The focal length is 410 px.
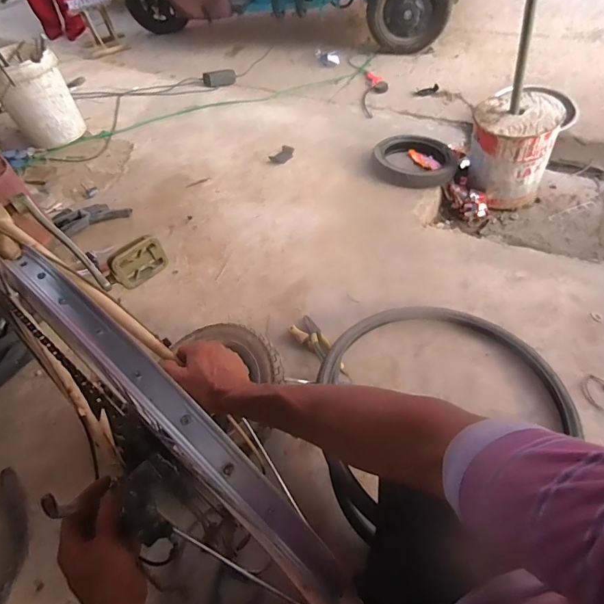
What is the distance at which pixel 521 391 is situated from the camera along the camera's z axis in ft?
3.071

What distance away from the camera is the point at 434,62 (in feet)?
7.778

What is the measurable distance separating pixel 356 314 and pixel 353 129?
1.233 m

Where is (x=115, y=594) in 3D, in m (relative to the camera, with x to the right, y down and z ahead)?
(-0.189, 0.296, 0.411)

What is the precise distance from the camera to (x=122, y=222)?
1.541 meters

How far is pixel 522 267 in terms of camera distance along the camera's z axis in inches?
48.45

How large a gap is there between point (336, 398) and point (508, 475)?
16.6cm

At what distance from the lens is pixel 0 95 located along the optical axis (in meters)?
1.747

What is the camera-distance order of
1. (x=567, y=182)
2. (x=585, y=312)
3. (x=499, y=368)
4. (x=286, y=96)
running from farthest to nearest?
(x=286, y=96)
(x=567, y=182)
(x=585, y=312)
(x=499, y=368)

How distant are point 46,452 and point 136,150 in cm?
138.6

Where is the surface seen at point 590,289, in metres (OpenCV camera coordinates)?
(0.806, -0.036, 1.134)

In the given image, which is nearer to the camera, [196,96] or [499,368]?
[499,368]

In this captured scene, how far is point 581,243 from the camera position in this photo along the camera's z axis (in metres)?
1.552

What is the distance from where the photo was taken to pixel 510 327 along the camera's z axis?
111.1 cm

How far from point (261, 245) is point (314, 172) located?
478mm

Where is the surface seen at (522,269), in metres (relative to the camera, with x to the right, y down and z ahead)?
(0.662, -0.097, 1.219)

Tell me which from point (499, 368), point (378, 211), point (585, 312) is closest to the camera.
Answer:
point (499, 368)

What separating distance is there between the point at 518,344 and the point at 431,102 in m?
1.683

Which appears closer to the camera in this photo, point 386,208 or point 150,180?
point 386,208

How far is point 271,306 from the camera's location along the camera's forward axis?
1220 millimetres

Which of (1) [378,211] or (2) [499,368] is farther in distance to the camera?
(1) [378,211]

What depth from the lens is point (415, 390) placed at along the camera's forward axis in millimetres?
1012

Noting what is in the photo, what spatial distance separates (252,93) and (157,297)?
5.743 ft
